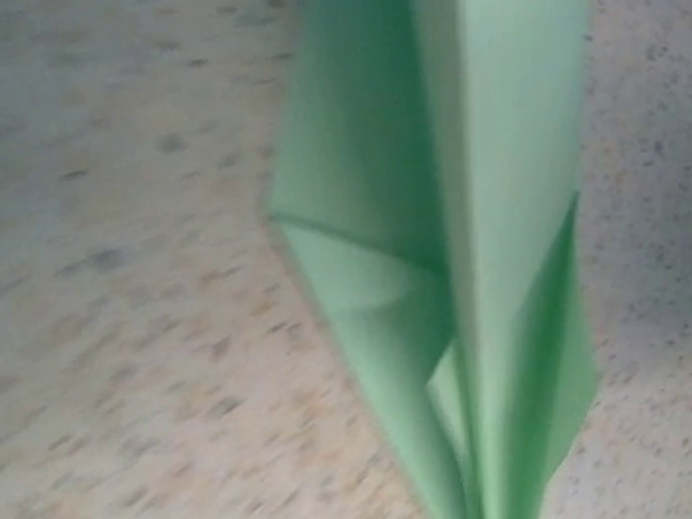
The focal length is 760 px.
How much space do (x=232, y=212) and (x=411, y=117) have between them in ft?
0.180

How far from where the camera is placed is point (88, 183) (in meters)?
0.146

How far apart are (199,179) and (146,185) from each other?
0.011m

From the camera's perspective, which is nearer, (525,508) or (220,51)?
(220,51)

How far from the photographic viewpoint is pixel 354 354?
17.8cm

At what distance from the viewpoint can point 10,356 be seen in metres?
0.137

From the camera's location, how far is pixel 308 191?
172mm

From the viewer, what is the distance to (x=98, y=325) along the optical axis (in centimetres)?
14.5

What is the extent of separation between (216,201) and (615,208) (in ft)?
0.449

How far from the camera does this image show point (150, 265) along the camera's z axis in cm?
15.1

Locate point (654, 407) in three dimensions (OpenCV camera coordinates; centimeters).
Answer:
(10.6, 5.1, 24.8)

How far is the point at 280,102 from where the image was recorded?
0.169m

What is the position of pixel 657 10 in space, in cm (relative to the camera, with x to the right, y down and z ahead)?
(10.8, -8.6, 25.5)

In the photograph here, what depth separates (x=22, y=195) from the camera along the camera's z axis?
0.457 ft

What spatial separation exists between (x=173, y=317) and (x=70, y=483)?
0.035m

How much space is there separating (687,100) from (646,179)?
0.041 metres

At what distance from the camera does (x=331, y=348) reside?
0.174m

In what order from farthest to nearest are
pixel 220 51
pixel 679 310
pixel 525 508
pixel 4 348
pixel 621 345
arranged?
pixel 679 310
pixel 621 345
pixel 525 508
pixel 220 51
pixel 4 348

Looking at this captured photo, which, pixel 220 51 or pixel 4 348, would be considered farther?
pixel 220 51

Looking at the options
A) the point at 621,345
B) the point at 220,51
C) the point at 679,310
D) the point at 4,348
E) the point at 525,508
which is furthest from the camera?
the point at 679,310

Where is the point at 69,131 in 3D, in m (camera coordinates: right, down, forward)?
(-0.050, -0.023, 0.144)
